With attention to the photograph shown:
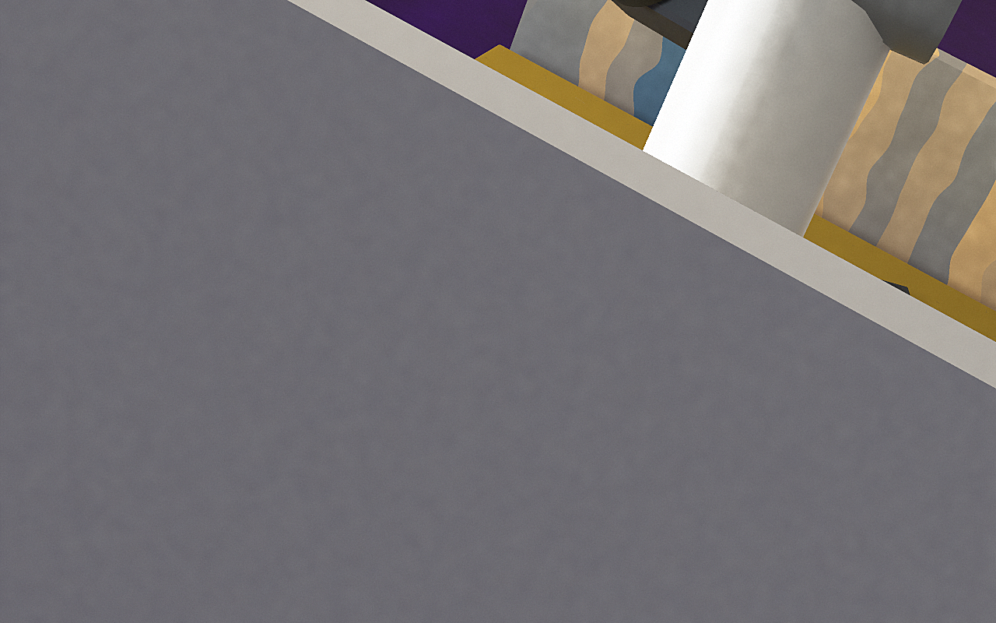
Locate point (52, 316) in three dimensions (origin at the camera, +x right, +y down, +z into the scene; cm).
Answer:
(-12.6, 0.1, 56.3)

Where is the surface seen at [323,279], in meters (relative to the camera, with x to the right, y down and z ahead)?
(-0.045, -0.008, 0.515)

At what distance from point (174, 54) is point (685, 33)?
406 millimetres

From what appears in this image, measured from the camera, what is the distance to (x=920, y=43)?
62.7 centimetres

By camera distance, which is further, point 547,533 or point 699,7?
point 699,7

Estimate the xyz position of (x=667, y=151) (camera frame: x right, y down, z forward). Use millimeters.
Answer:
(55, -52, 648)

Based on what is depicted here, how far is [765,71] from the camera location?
62.9 centimetres

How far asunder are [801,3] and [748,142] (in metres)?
0.046

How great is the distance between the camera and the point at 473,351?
0.502 m

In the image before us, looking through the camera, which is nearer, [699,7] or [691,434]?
[691,434]

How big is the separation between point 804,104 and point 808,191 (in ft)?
0.102

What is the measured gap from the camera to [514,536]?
0.519m

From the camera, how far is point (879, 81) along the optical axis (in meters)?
1.530

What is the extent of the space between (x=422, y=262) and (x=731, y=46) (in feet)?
0.588

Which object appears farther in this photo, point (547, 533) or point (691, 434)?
point (547, 533)

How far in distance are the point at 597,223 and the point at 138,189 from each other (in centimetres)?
13.4

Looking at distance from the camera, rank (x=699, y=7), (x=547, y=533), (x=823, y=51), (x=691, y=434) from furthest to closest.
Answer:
(x=699, y=7)
(x=823, y=51)
(x=547, y=533)
(x=691, y=434)

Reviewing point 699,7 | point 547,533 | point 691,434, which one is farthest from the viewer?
point 699,7

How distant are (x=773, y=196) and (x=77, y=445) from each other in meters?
0.232

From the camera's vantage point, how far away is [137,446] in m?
0.568

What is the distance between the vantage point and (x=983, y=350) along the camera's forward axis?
455 mm

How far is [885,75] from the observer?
1526mm

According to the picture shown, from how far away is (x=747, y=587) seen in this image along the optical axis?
49.2 cm
